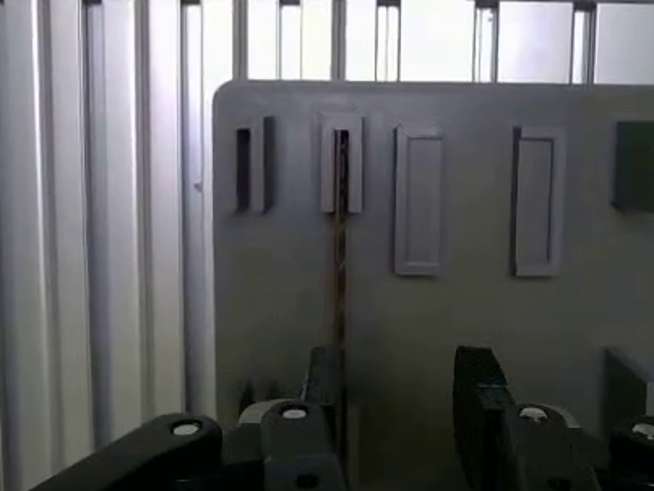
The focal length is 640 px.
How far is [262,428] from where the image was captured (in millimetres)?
112

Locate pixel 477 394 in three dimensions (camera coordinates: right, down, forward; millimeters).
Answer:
(31, 30, 131)

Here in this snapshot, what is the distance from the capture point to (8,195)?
26.8cm

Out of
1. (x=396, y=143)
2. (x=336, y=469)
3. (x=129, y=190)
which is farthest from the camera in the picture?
(x=129, y=190)

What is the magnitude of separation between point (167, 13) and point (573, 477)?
228mm

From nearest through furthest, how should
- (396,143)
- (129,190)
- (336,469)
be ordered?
(336,469)
(396,143)
(129,190)

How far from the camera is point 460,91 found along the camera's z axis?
0.805ft

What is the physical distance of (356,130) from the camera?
0.23m

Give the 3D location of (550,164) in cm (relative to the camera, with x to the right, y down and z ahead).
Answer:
(8.7, -3.1, 24.3)

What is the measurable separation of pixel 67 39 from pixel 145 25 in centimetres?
3.2

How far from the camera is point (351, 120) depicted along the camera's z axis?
0.762 ft

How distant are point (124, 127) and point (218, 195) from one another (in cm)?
4.9

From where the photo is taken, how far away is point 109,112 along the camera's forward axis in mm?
260

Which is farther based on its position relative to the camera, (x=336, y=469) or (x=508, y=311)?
(x=508, y=311)

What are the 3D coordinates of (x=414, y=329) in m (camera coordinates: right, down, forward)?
(0.036, 0.034, 0.263)

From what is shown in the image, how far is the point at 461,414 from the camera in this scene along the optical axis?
14.4 centimetres

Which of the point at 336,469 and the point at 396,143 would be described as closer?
the point at 336,469

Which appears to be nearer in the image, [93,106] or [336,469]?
[336,469]

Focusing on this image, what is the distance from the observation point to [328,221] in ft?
0.84

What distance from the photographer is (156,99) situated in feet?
0.85

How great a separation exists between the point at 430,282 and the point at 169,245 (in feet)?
0.36

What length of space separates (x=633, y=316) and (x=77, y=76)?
247mm

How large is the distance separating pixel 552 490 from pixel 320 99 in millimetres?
186
